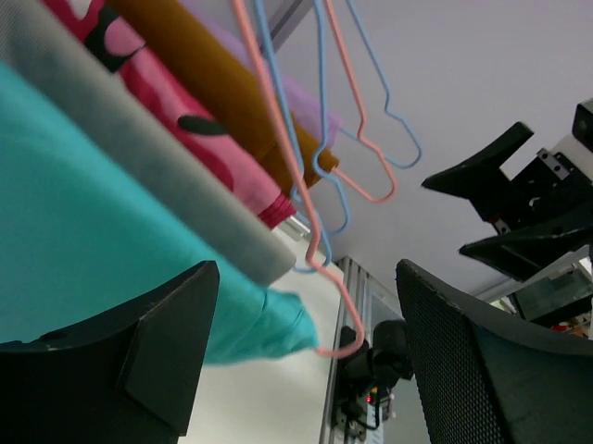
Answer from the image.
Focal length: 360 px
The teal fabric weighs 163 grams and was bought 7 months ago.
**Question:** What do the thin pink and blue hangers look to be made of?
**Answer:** They look to be made of thin metal wire with a coloured coating.

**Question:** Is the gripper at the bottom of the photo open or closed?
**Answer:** The gripper is open, with a wide gap between its two fingers.

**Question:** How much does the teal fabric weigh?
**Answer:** The teal fabric weighs 163 grams.

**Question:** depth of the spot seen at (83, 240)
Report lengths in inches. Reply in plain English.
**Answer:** 7.0 inches.

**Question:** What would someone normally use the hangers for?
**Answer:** They are normally used for hanging up clothes.

